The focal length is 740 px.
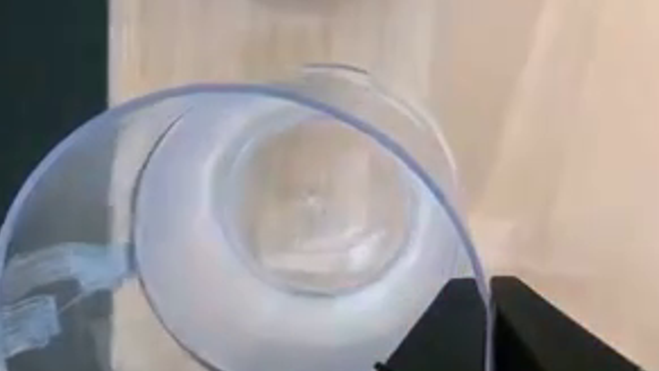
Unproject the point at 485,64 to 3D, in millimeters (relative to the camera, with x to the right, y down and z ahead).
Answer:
(49, -37, 223)

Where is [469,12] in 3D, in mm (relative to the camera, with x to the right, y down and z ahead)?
(43, -53, 221)

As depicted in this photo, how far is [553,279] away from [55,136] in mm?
175

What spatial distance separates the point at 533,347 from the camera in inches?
3.06

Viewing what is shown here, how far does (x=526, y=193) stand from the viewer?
22.9 cm

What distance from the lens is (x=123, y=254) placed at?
0.141 m

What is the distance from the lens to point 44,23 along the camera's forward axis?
257 millimetres

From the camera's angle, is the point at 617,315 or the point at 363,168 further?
the point at 617,315

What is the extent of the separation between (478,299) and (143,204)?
7.3 centimetres

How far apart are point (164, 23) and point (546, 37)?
115 mm

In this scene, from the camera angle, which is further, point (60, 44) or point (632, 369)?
point (60, 44)

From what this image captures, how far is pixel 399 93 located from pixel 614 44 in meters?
0.071

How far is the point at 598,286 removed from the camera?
23.6cm

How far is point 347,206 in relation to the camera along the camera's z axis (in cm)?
17.1

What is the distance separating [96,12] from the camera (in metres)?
0.257

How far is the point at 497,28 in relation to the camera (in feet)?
0.727

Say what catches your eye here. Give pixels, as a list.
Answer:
- clear glass cup (252, 256)

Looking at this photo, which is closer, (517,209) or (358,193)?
(358,193)
